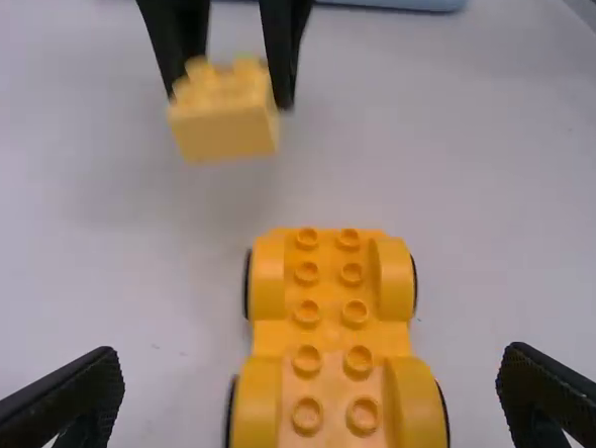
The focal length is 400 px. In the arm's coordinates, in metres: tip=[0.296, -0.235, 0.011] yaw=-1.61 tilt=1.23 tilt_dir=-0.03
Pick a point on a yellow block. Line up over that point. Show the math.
Yellow block: at (223, 114)
Going straight down, the gripper lands at: (314, 403)
Gap right in the image ≈ -0.026 m
Gap up in the image ≈ 0.069 m
Image right, in the arm's axes = (cos(yaw), sin(yaw)) = (cos(-1.61), sin(-1.61)) = (-0.039, -0.999)
Image up, in the arm's axes = (-sin(yaw), cos(yaw)) = (0.999, -0.039)
Move = gap right × image right + gap up × image up = -0.026 × (-0.039, -0.999) + 0.069 × (0.999, -0.039) = (0.070, 0.023) m
Goal = tip + move = (0.296, -0.235) + (0.070, 0.023) = (0.366, -0.212) m
Length of the move = √(0.070² + 0.023²) = 0.074 m
Lined up already (within 0.02 m)? 0.074 ≥ 0.02, so no
